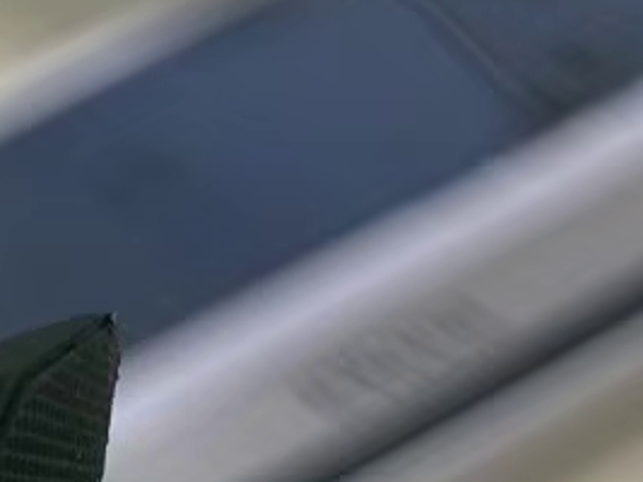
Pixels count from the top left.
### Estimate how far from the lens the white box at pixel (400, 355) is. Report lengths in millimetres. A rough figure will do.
Around 143 millimetres.

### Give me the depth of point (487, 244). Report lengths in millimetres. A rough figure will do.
The camera is 137 millimetres from point (487, 244).

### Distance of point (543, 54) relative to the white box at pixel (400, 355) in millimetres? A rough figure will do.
About 52 millimetres apart.

